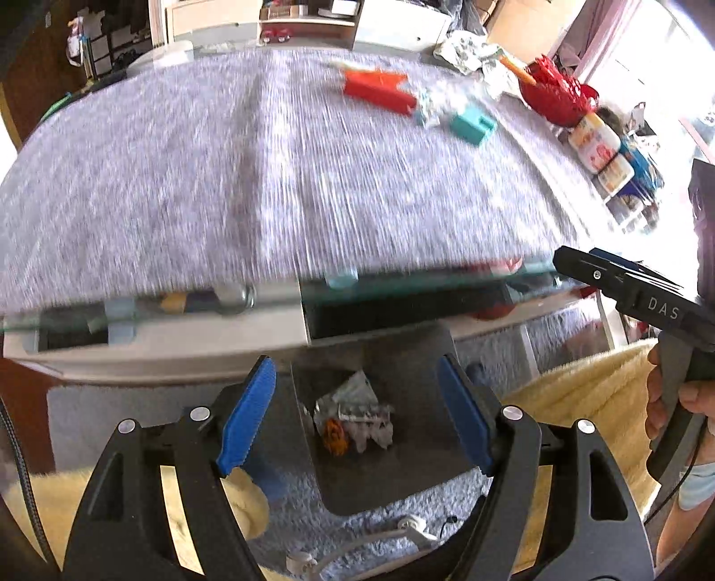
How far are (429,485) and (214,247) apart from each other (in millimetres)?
309

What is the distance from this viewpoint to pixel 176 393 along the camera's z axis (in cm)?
41.1

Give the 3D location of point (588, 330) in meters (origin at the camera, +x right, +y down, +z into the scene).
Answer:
(0.671, 0.125, 0.588)

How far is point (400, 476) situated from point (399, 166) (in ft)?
0.991

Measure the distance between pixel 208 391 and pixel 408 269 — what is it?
0.455m

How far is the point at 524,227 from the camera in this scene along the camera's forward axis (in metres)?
0.207

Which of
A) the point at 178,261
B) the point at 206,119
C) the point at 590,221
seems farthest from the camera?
the point at 590,221

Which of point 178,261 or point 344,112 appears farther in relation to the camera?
point 344,112

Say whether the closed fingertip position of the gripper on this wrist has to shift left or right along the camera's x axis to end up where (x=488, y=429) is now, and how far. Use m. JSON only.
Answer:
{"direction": "right", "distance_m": 0.037}

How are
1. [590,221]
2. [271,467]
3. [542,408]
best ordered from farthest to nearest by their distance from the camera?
[271,467], [542,408], [590,221]

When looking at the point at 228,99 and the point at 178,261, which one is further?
the point at 228,99

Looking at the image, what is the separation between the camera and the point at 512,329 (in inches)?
24.56

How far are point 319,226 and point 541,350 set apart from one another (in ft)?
2.393

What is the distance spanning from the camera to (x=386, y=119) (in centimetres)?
23.4

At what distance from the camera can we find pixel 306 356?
0.283m

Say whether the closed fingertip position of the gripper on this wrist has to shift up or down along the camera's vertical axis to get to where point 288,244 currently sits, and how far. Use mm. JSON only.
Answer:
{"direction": "up", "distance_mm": 59}

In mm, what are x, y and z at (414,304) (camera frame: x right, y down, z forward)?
(73, 22, 355)

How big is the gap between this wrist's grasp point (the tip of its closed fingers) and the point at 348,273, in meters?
0.048

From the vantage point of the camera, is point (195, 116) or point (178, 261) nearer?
point (178, 261)

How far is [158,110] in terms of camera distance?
190 mm

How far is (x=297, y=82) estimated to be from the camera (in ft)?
0.803

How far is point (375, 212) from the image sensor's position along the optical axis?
0.174 meters

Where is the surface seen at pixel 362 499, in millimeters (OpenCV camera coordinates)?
(4, 220, 223)

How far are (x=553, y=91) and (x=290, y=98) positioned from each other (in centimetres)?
53.7

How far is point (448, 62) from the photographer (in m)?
1.081

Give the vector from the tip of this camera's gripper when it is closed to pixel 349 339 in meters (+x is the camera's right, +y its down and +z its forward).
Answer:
(-0.009, 0.022, 0.166)

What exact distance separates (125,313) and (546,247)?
0.449m
